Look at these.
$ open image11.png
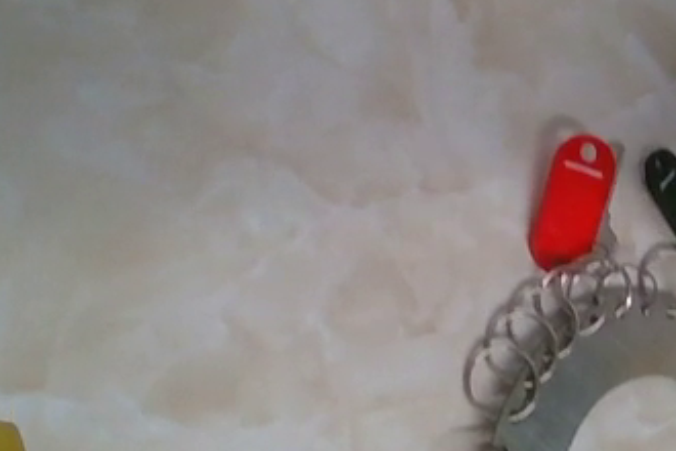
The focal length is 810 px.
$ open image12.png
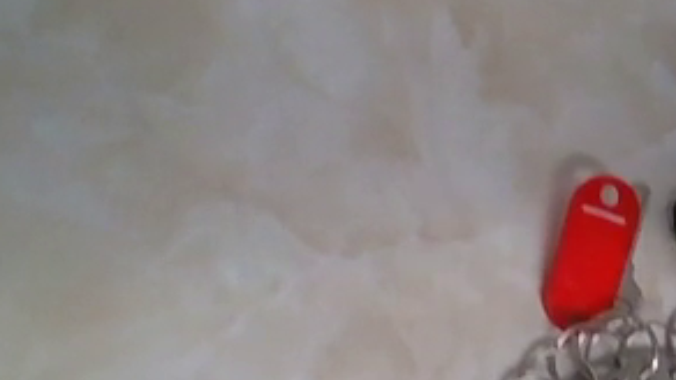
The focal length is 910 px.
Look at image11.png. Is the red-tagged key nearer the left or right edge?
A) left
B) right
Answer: B
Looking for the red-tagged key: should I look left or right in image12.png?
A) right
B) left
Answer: A
